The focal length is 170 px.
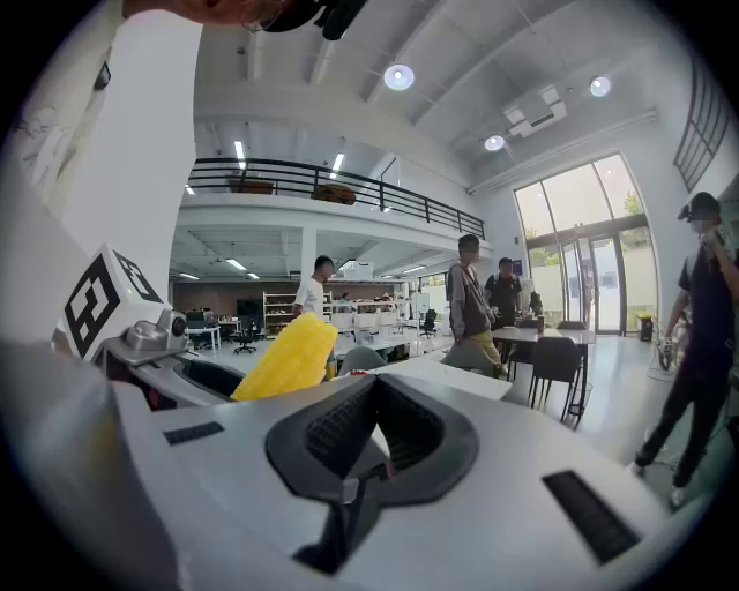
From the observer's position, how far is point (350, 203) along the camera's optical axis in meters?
3.329

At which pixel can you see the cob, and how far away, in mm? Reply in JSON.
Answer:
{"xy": [286, 359], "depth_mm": 126}

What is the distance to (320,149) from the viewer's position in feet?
14.277

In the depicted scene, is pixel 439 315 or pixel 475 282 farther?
pixel 439 315

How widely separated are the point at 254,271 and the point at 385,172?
17.682 ft

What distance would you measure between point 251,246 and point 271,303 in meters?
2.741

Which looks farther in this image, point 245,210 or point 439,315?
point 439,315

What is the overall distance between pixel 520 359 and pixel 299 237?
170.10 inches

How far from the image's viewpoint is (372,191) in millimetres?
3572

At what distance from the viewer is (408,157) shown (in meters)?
4.004

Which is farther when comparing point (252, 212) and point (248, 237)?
point (248, 237)

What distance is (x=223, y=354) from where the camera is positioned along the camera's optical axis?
3957mm

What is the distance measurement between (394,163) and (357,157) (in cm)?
139.6

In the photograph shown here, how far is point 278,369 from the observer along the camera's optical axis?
0.122 metres

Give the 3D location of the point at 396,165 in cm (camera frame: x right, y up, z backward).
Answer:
(62.8, 344.1, -412.7)

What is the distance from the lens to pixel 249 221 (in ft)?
7.292

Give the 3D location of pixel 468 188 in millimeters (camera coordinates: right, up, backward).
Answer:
(3198, 3492, -4976)

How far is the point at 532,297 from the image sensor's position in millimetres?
3422
